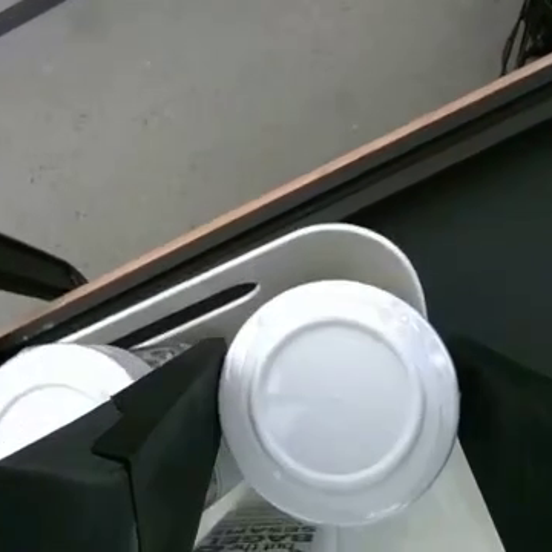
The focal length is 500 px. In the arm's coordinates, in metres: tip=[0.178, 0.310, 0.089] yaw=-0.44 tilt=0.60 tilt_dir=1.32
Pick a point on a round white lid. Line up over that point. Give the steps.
Round white lid: pixel (339, 397)
Going straight down, the gripper lands at: (335, 368)
Gap right in the image ~ 0.002 m
Gap up in the image ~ -0.007 m
Image right, in the arm's axes = (cos(yaw), sin(yaw)) = (cos(-0.44), sin(-0.44)) = (0.905, -0.426)
Image up, in the arm's axes = (-sin(yaw), cos(yaw)) = (0.426, 0.905)
Move = gap right * image right + gap up * image up = 0.002 * (0.905, -0.426) + (-0.007) * (0.426, 0.905) = (-0.001, -0.007) m
Target = tip + move = (0.178, 0.310) + (-0.001, -0.007) = (0.177, 0.303) m
Distance to move = sqrt((-0.001)**2 + (-0.007)**2) = 0.007 m
Lined up before moving (within 0.02 m)? 0.007 < 0.02, so yes
